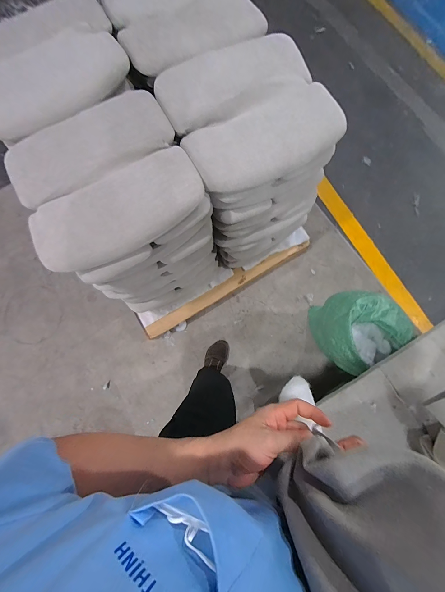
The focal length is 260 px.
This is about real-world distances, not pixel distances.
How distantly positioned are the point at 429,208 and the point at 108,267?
69.72 inches

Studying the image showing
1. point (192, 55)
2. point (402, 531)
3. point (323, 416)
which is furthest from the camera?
point (192, 55)

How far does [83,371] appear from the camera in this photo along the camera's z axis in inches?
51.29

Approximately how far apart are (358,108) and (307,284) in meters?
1.331

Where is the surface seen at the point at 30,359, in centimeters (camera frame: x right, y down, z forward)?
(-100.0, 33.3, 133.7)

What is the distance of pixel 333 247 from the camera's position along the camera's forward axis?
1.499 meters

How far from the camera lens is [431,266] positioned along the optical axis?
4.924 ft

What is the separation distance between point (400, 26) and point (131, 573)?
10.000 feet

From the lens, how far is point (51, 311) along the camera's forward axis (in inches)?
55.97

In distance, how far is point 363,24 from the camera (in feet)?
6.317

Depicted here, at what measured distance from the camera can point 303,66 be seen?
2.434 feet

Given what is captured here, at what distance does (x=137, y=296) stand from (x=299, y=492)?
82.6 cm

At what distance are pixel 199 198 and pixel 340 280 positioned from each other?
113.7 cm

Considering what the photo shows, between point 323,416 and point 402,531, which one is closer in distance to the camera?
point 402,531

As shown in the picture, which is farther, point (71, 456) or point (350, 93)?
point (350, 93)

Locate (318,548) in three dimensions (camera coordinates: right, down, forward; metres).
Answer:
(0.101, 0.268, 0.271)

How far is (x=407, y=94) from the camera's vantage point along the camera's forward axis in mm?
1890

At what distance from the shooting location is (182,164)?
0.653 metres

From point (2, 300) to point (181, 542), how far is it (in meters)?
1.696

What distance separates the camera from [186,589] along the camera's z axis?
17.3cm

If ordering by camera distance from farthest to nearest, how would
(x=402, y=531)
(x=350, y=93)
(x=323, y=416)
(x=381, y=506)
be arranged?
(x=350, y=93) → (x=323, y=416) → (x=381, y=506) → (x=402, y=531)

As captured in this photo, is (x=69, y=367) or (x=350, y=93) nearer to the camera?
(x=69, y=367)

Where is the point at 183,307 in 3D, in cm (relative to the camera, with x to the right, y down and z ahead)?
(-19.9, 6.1, 130.8)
